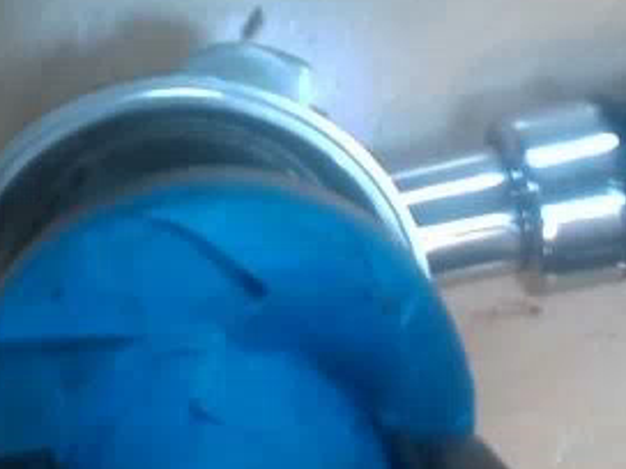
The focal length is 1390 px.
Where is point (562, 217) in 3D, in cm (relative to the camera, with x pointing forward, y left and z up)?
(18.5, -3.2, 0.2)

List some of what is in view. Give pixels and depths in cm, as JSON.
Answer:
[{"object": "blue tamper", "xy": [208, 412], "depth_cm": 10.8}]

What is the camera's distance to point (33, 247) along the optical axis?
12.6cm

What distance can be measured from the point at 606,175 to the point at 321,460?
0.295 feet

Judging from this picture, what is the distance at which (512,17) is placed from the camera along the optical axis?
200mm

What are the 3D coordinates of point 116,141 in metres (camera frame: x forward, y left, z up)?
(0.153, 0.022, 0.010)

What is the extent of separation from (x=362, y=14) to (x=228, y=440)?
102 millimetres

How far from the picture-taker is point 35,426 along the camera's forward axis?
114 mm

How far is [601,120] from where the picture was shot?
7.34 inches

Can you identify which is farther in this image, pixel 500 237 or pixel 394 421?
pixel 500 237

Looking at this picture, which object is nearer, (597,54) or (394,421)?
(394,421)

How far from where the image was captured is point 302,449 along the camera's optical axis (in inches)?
4.20

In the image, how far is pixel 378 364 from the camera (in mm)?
123

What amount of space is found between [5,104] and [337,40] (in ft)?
0.153

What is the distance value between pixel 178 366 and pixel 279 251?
1.5cm

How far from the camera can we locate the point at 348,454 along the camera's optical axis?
109 mm

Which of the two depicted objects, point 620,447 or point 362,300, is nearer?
point 362,300

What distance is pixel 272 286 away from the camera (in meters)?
0.120
